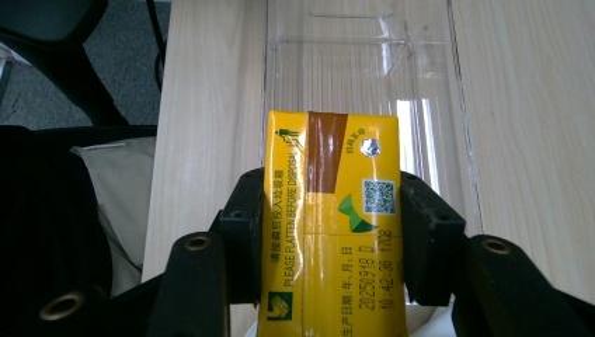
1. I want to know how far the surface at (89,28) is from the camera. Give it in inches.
11.7 in.
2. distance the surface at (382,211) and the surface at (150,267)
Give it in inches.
10.2 in.
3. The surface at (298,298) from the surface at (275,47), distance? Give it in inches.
12.2 in.
